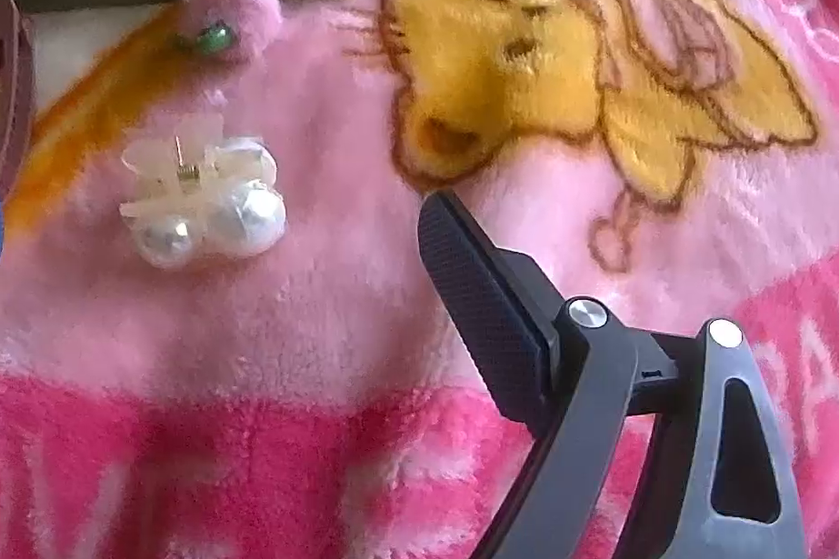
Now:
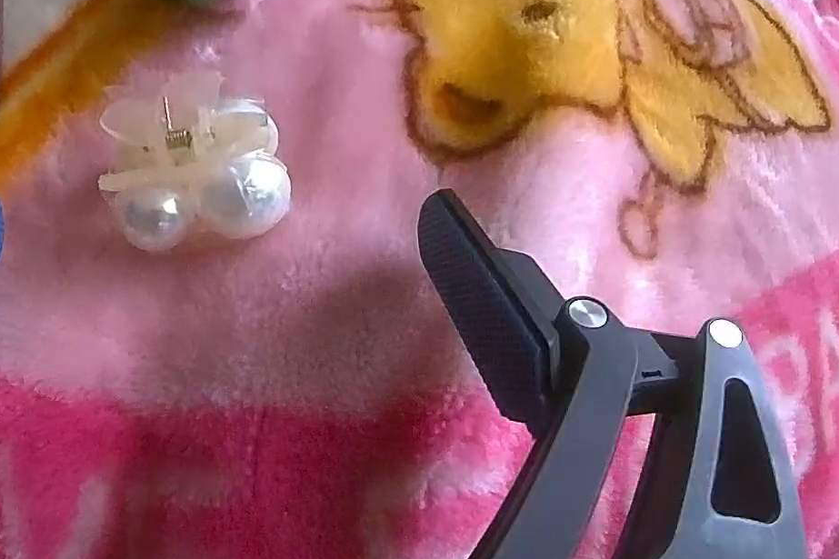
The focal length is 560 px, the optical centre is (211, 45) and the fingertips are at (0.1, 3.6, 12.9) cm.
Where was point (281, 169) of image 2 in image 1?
[277, 197]
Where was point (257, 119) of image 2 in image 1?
[254, 154]
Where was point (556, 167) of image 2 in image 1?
[524, 192]
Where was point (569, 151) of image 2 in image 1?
[537, 176]
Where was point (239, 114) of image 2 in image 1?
[239, 151]
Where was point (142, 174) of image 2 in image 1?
[156, 203]
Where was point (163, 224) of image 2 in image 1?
[175, 245]
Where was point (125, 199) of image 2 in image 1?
[143, 224]
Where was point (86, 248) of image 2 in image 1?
[109, 268]
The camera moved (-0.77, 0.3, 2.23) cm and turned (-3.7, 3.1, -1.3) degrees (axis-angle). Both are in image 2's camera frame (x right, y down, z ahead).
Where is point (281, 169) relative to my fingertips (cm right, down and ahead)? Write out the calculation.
Match in image 1: (277, 197)
Lens distortion: small
Without the rotation = (277, 197) rotated by (3.7, -3.1, 1.3) degrees = (243, 159)
Disparity in x = 243 − 281 = -38 px
Pixels from centre = 243 − 211 = 32 px
Depth = (focal length × move right − pixels from centre × move ahead) / disparity = (560 × (-0.77) − 32 × 2.23) / (-38) = (-431.2 − 71.36) / (-38) = -502.56 / (-38) = 13.2 cm
Right of the camera = (x − centre x) × depth / focal length = (281 − 211) × 13.2 / 560 = 1.6 cm
Down from the camera = (y − centre y) × depth / focal length = (169 − 45) × 13.2 / 560 = 2.9 cm
From the fingertips = (right, down, depth) − fingertips = (1.6, 2.9, 13.2) − (0.1, 3.6, 12.9) = (1.5, -0.7, 0.3) cm
Between the fingers? yes
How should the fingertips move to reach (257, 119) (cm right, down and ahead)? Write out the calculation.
Match in image 1: (254, 154)
Lens distortion: small
Without the rotation = (254, 154) rotated by (3.7, -3.1, 1.3) degrees = (221, 117)
Disparity in x = 221 − 257 = -36 px
Pixels from centre = 221 − 211 = 10 px
Depth = (focal length × move right − pixels from centre × move ahead) / disparity = (560 × (-0.77) − 10 × 2.23) / (-36) = (-431.2 − 22.3) / (-36) = -453.5 / (-36) = 12.6 cm
Right of the camera = (x − centre x) × depth / focal length = (257 − 211) × 12.6 / 560 = 1.0 cm
Down from the camera = (y − centre y) × depth / focal length = (119 − 45) × 12.6 / 560 = 1.7 cm
From the fingertips = (right, down, depth) − fingertips = (1.0, 1.7, 12.6) − (0.1, 3.6, 12.9) = (0.9, -1.9, -0.3) cm
Between the fingers? no
